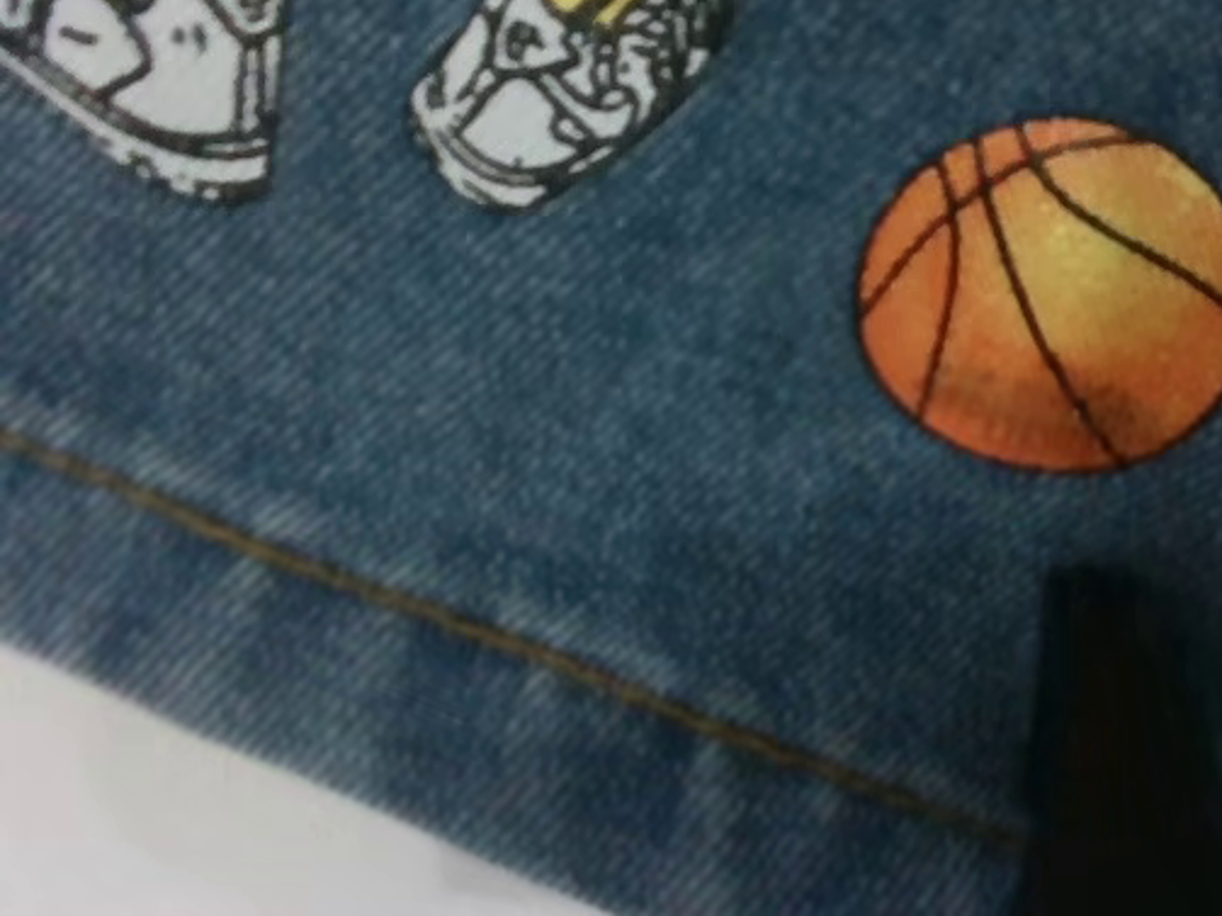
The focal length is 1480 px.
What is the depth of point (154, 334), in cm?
11.7
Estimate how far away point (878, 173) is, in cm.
10.9
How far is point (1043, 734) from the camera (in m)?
0.12
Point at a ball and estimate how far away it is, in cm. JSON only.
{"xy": [1055, 278], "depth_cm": 10.9}
